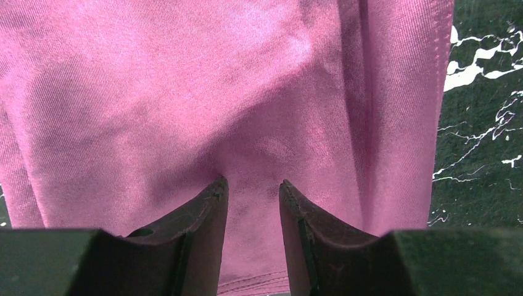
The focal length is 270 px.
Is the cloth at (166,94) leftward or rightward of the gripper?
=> left
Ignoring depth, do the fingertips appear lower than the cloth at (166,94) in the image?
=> yes
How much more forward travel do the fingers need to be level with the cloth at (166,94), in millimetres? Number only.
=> 23
